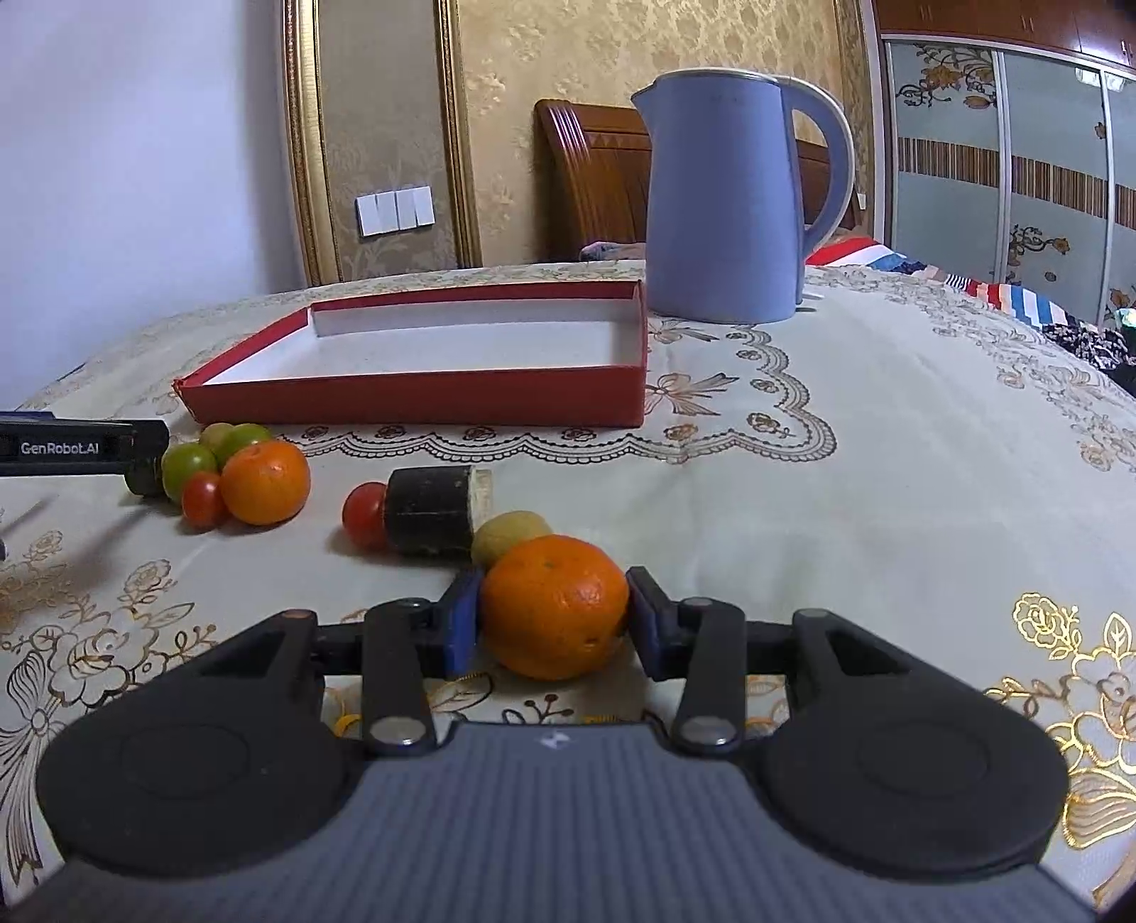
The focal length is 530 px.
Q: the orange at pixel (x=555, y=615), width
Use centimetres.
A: 3.4 cm, roughly.
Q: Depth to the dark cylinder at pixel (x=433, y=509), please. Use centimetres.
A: Around 18.1 cm.
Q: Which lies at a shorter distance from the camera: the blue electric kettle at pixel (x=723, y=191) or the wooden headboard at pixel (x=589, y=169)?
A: The blue electric kettle is the nearer one.
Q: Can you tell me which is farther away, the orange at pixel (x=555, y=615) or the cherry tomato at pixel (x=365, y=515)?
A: The cherry tomato, it's more distant.
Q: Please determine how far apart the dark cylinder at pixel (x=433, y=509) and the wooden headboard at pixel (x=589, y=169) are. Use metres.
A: 1.293 m or so.
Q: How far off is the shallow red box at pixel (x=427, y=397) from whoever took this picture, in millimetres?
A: Roughly 282 mm.
